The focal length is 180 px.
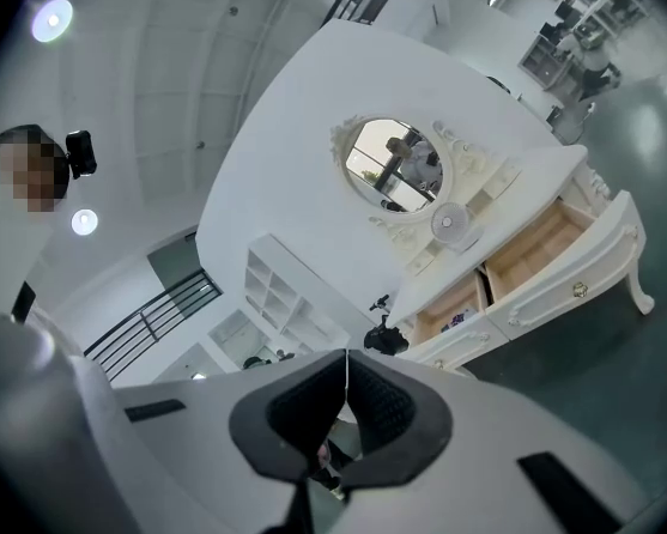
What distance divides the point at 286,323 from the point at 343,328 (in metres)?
0.76

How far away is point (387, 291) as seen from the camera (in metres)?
1.25

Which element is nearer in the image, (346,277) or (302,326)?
(346,277)

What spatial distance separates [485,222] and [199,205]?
17.860 feet

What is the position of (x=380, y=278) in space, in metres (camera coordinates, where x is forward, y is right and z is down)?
(1.238, 0.327, 0.081)

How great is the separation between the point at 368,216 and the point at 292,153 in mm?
675

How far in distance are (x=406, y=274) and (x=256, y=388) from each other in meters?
1.15

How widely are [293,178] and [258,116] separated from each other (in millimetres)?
597

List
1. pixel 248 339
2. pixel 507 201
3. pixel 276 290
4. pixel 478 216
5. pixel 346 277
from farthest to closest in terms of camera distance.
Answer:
pixel 248 339 > pixel 276 290 > pixel 346 277 > pixel 478 216 > pixel 507 201

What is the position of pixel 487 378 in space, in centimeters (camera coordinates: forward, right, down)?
(76.5, 91.4, 68.7)

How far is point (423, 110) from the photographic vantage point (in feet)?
1.96

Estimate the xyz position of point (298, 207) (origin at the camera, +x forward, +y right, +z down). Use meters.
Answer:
(1.323, -0.266, -0.447)

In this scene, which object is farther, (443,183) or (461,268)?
(443,183)

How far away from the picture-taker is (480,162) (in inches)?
22.61

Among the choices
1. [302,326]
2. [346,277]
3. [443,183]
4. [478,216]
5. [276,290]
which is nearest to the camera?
[478,216]

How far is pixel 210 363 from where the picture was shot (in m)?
3.06

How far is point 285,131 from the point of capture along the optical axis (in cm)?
103.3

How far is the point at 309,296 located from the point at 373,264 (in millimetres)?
577

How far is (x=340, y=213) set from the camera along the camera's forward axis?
1153mm

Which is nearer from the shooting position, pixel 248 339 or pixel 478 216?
pixel 478 216

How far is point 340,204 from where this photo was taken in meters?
1.11

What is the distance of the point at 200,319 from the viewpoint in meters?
3.06

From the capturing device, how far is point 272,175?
1.30 metres
